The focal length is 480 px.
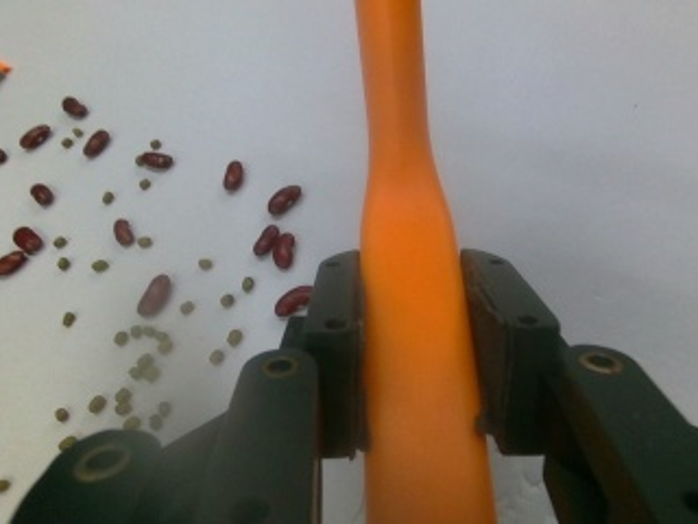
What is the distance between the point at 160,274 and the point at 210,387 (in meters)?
0.056

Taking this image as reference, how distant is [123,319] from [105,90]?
14.5cm

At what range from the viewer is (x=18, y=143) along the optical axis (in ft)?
0.830

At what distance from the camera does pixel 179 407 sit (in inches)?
6.57

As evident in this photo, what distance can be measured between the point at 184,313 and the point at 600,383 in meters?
0.156

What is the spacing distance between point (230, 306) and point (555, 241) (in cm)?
12.5

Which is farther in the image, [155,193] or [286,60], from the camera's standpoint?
[286,60]

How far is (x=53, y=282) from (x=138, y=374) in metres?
0.064

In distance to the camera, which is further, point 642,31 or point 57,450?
point 642,31

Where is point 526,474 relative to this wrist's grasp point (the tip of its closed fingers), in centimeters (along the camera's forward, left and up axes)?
(2.6, -3.9, -5.7)

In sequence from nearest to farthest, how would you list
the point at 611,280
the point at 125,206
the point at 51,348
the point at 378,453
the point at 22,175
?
the point at 378,453, the point at 611,280, the point at 51,348, the point at 125,206, the point at 22,175

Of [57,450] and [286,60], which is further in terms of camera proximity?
[286,60]

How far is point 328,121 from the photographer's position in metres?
0.224

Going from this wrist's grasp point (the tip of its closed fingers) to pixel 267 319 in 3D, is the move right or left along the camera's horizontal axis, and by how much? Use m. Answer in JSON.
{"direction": "left", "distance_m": 0.044}

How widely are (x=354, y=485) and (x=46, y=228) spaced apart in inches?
7.01

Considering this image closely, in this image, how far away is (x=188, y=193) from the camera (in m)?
0.216

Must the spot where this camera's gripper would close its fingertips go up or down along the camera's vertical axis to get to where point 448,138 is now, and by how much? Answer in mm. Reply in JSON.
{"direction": "up", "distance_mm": 61}

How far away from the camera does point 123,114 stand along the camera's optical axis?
25.0cm

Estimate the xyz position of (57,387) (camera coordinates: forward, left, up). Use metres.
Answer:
(0.179, 0.108, -0.046)

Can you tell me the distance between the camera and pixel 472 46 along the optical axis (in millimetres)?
234

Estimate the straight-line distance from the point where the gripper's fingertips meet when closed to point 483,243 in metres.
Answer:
0.079

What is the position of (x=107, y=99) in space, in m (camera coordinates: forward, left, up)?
(0.259, 0.129, 0.087)

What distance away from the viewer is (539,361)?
0.072 m

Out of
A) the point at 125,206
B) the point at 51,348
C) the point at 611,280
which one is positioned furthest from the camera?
the point at 125,206

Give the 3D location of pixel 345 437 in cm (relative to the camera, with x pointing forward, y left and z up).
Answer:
(7.6, 0.0, -2.8)

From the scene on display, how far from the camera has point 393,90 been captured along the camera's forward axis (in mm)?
97

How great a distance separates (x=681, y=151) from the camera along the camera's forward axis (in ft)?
0.606
